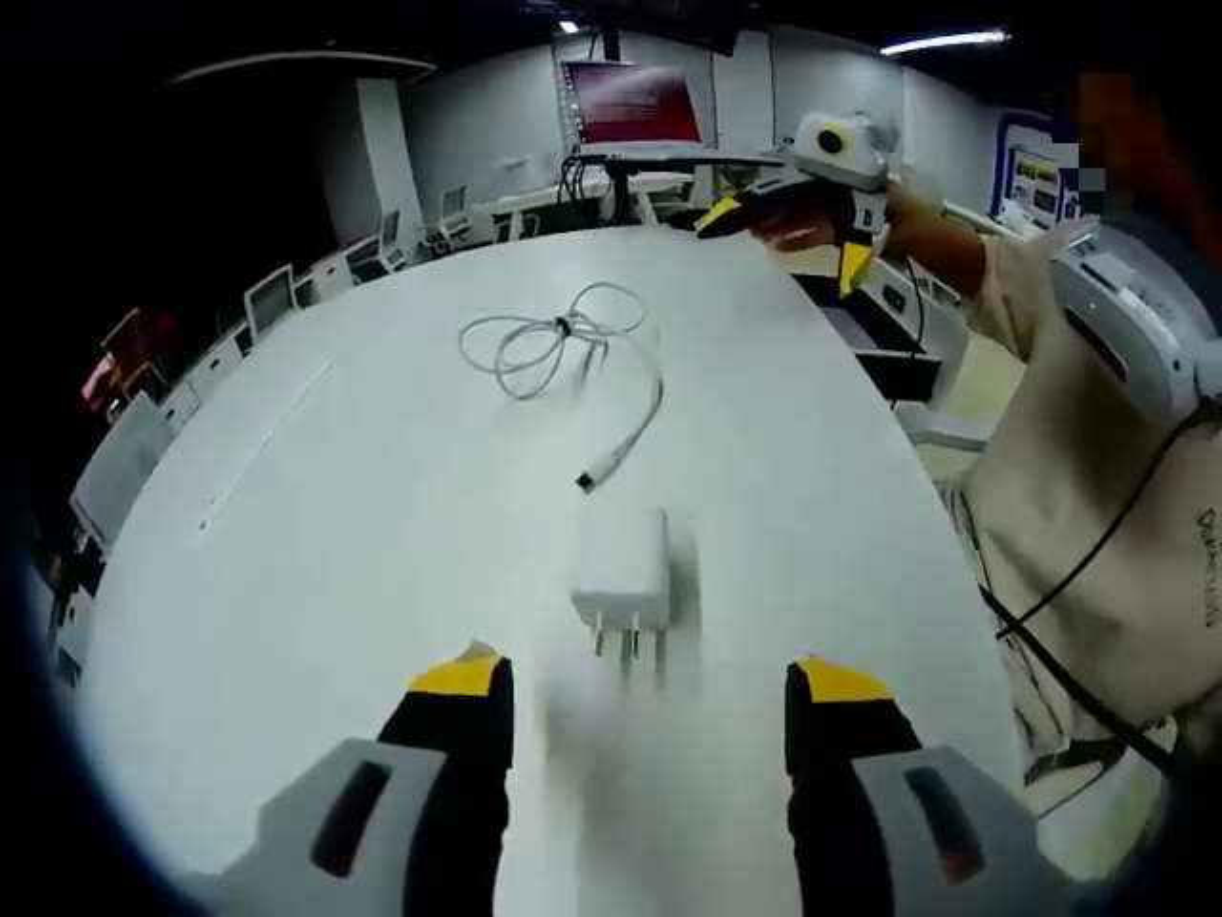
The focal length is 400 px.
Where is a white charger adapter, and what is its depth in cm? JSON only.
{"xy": [621, 574], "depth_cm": 13.6}
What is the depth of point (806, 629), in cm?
14.6
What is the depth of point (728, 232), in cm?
31.7
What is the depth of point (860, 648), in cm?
13.6
